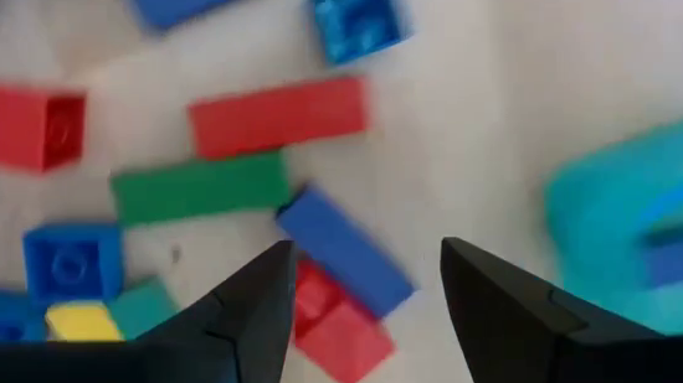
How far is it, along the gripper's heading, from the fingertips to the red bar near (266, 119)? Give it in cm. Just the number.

7.3

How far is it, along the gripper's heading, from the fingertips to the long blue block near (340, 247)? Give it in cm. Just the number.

7.1

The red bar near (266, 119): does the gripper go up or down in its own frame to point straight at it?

up

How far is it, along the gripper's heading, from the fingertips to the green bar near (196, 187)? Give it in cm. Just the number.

6.8

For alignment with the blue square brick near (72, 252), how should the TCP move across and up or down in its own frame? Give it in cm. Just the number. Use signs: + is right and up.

-11.9, -3.0

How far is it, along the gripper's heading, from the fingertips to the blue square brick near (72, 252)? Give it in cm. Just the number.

5.4

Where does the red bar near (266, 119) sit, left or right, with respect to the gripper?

left

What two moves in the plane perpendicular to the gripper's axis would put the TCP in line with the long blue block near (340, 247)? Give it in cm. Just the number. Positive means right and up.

-0.5, -3.7

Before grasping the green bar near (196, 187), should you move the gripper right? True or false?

false

